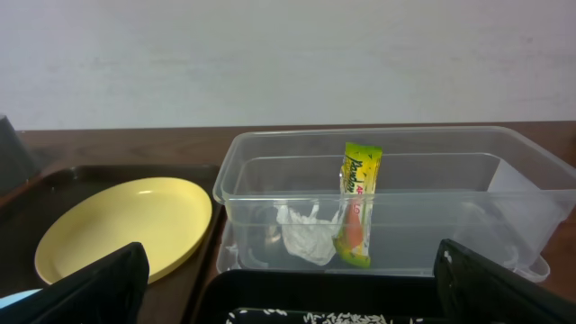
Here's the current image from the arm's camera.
I wonder which is closer to the gripper fingertips, the yellow plate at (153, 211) or the snack wrapper. The answer is the snack wrapper.
